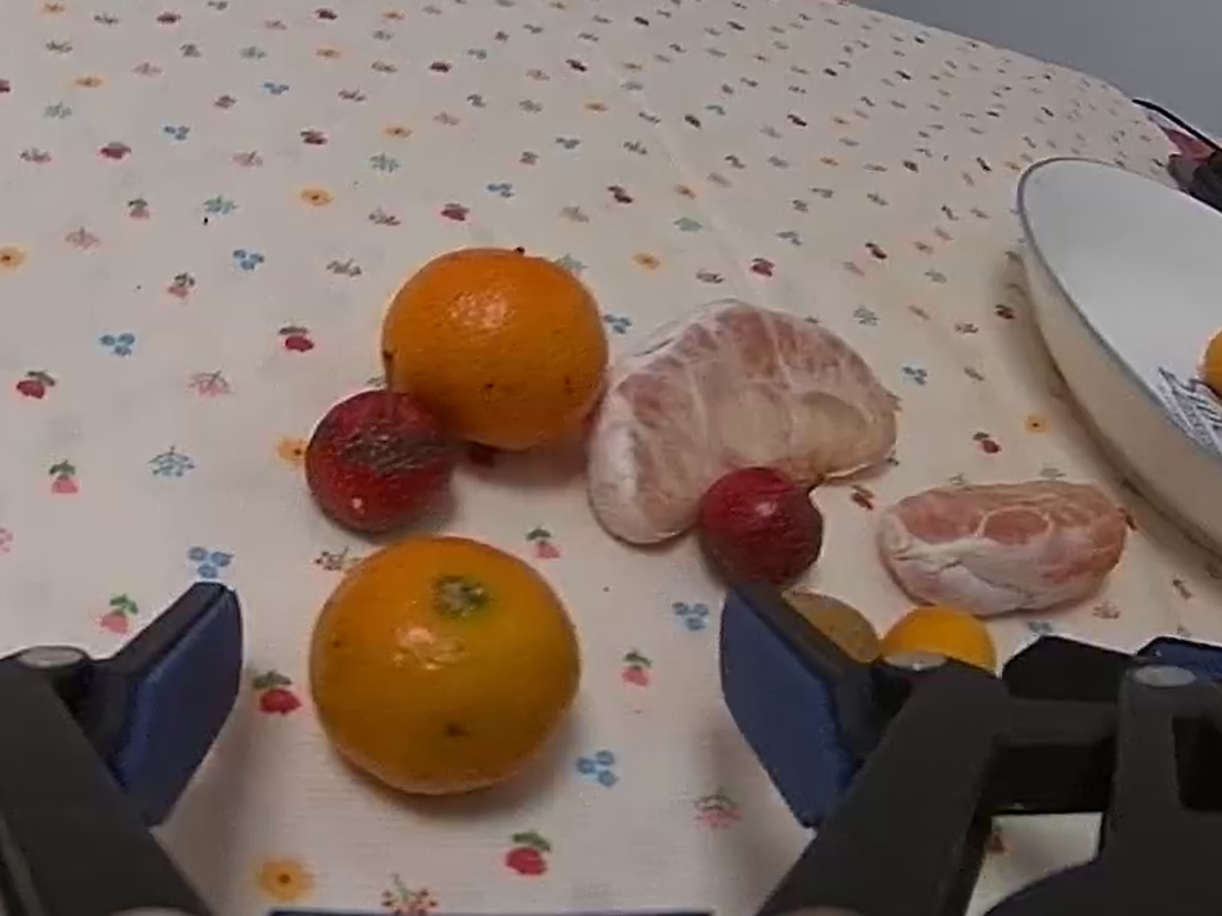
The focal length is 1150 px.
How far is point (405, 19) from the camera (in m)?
0.388
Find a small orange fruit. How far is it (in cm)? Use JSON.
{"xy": [441, 655], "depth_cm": 14.8}
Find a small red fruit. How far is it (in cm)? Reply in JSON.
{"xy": [758, 524], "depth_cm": 20.6}
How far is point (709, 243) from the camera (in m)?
0.319
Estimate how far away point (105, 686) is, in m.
0.109
